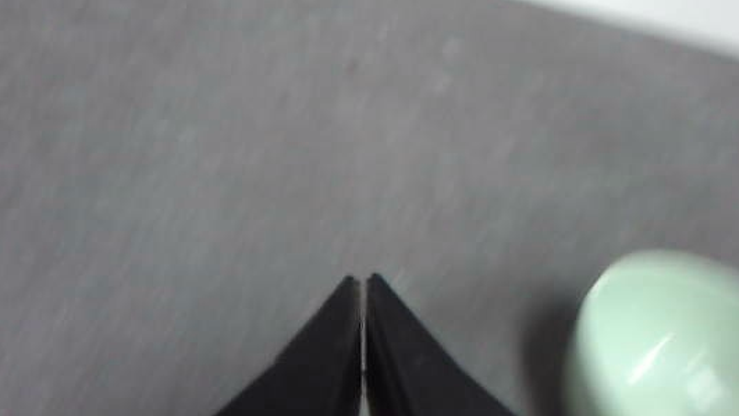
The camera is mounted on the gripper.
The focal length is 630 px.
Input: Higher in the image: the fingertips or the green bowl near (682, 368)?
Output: The fingertips
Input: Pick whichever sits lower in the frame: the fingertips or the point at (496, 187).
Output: The fingertips
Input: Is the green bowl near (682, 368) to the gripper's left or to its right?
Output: Right
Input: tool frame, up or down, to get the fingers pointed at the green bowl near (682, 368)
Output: Down
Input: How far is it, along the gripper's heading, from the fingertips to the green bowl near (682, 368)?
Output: About 0.145 metres
